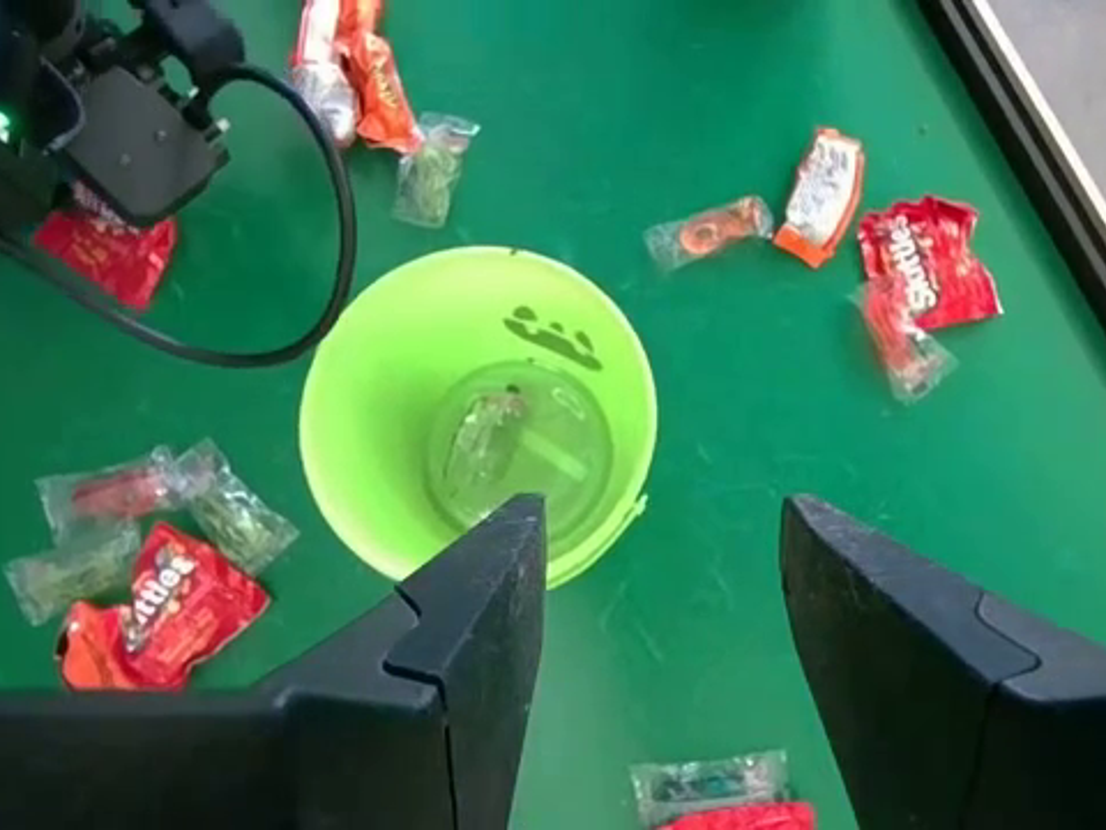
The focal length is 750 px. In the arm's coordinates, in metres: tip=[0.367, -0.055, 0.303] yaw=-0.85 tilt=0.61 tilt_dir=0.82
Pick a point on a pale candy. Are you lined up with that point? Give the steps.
Pale candy: at (494, 439)
Spot straight below the gripper: (672, 585)
Offset right in the image ≈ -0.093 m
Offset up in the image ≈ 0.075 m
Image right, in the arm's axes = (cos(yaw), sin(yaw)) = (cos(-0.85), sin(-0.85)) = (0.660, -0.751)
Image up, in the arm's axes = (-sin(yaw), cos(yaw)) = (0.751, 0.660)
Move = offset right × image right + offset up × image up = -0.093 × (0.660, -0.751) + 0.075 × (0.751, 0.660) = (-0.005, 0.119) m
Goal = tip + move = (0.367, -0.055) + (-0.005, 0.119) = (0.362, 0.064) m
Length of the move = √((-0.005)² + 0.119²) = 0.119 m
Lined up (within 0.02 m)? 0.119 ≥ 0.02, so no
